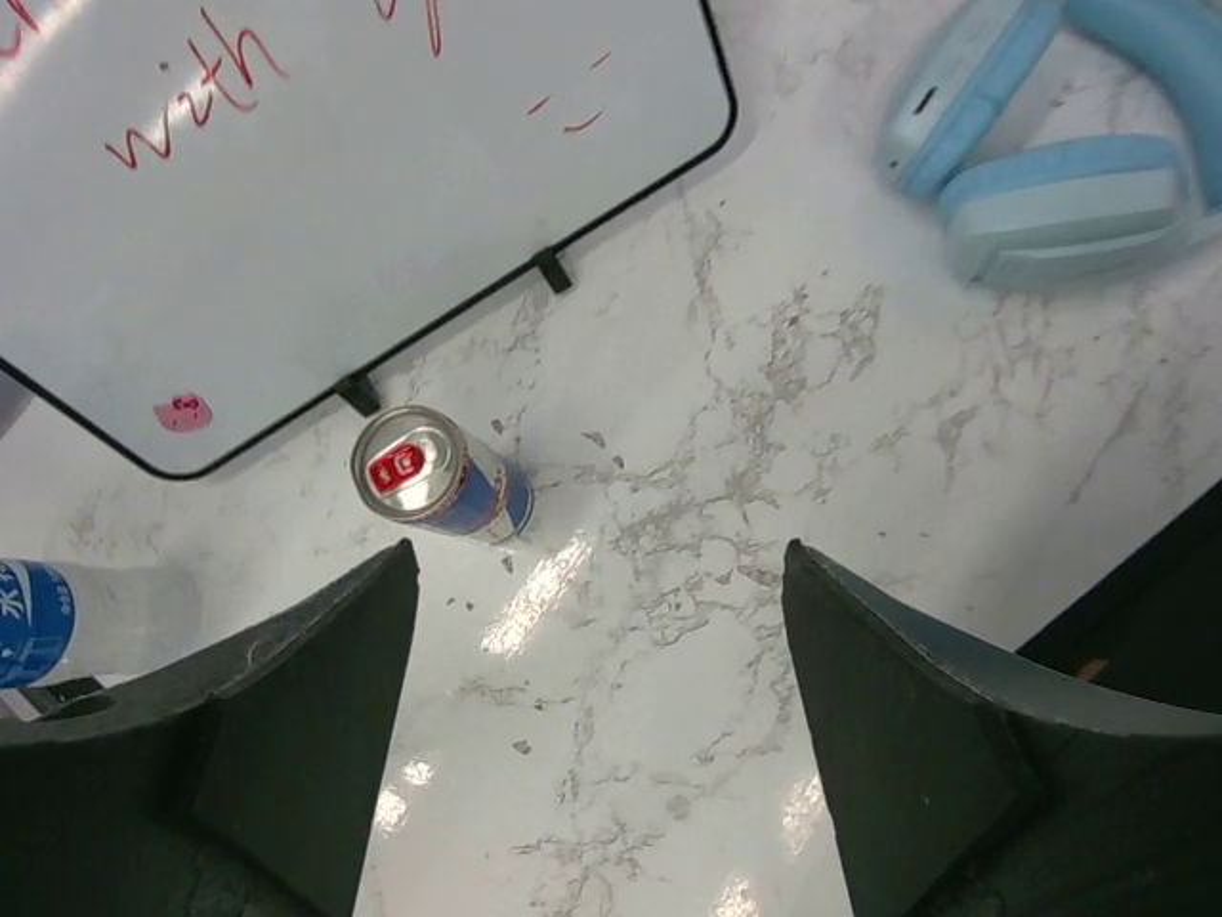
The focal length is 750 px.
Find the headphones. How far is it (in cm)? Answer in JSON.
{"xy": [1096, 209], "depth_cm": 35.1}
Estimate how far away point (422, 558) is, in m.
0.46
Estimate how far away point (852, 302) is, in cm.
44.9
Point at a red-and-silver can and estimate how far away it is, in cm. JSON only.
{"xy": [422, 472], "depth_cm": 32.5}
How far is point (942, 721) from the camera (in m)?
0.08
